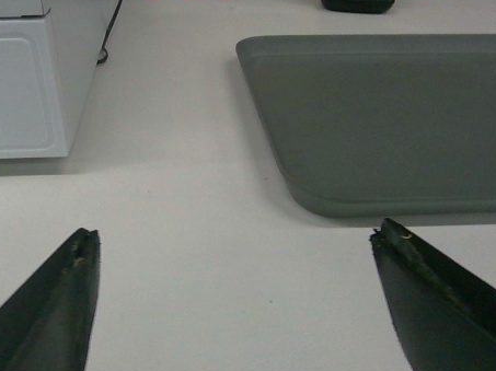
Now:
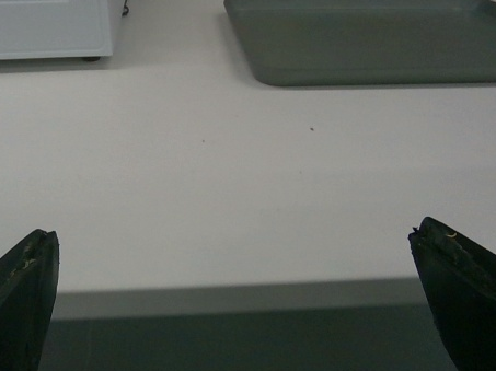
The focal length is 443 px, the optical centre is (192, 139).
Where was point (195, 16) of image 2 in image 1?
[197, 64]
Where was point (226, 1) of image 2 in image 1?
[239, 44]
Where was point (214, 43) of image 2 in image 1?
[223, 114]
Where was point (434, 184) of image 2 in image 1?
out of view
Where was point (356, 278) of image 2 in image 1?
out of view
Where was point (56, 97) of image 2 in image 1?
out of view
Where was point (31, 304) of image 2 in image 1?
on the gripper
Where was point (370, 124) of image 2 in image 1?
out of view
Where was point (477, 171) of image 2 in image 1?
out of view
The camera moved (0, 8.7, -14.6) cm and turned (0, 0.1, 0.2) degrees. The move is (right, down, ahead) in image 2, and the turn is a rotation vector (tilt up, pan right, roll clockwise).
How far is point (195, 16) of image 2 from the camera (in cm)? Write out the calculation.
Same point in image 1: (197, 64)
Lens distortion: small
Corrected for the turn = (197, 64) rotated by (0, -0.1, -0.2) degrees = (196, 64)
Parallax in y = 64 - 16 = 48 px
Pixels from centre = 64 - 139 = -75 px
Depth = (focal length · move down - pixels from centre · move ahead) / parallax = (443 · 8.7 - (-75) · (-14.6)) / 48 = (3854.1 - 1095) / 48 = 2759.1 / 48 = 57.5 cm
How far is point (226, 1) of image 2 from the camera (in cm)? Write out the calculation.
Same point in image 1: (239, 44)
Lens distortion: small
Corrected for the turn = (239, 44) rotated by (0, -0.1, -0.2) degrees = (238, 44)
Parallax in y = 44 - 1 = 43 px
Pixels from centre = 44 - 139 = -95 px
Depth = (focal length · move down - pixels from centre · move ahead) / parallax = (443 · 8.7 - (-95) · (-14.6)) / 43 = (3854.1 - 1387) / 43 = 2467.1 / 43 = 57.4 cm
